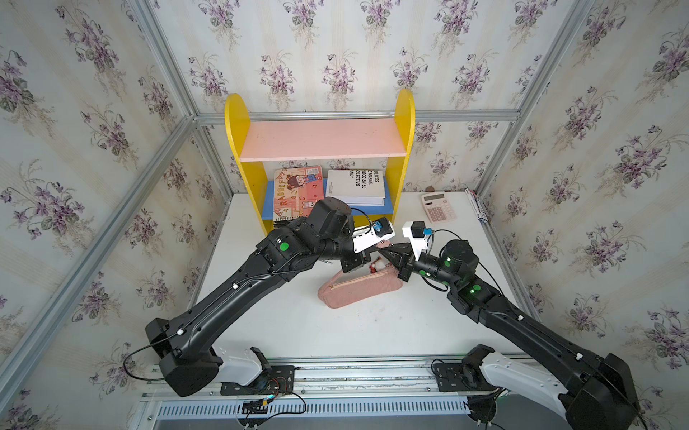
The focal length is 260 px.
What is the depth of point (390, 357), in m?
0.813
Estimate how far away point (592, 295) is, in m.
0.735
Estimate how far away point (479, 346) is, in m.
0.699
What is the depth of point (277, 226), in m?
1.072
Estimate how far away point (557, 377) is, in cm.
44.9
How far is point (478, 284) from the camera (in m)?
0.583
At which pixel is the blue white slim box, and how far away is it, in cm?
(476, 202), 120.0 cm
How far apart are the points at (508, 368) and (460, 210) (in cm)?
70.5
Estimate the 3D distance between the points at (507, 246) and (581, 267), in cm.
32.6
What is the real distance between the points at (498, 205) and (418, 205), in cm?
34.0
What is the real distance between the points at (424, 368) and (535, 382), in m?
0.319
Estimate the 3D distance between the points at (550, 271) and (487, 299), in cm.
50.7
